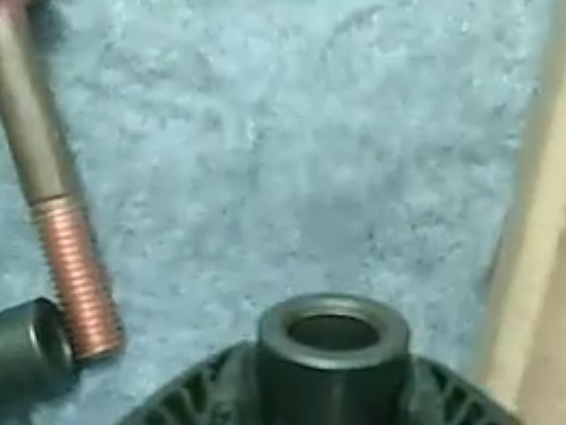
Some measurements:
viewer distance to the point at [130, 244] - 18.7 cm.
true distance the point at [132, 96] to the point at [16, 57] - 2.1 cm.
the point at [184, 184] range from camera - 18.5 cm.
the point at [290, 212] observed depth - 18.2 cm.
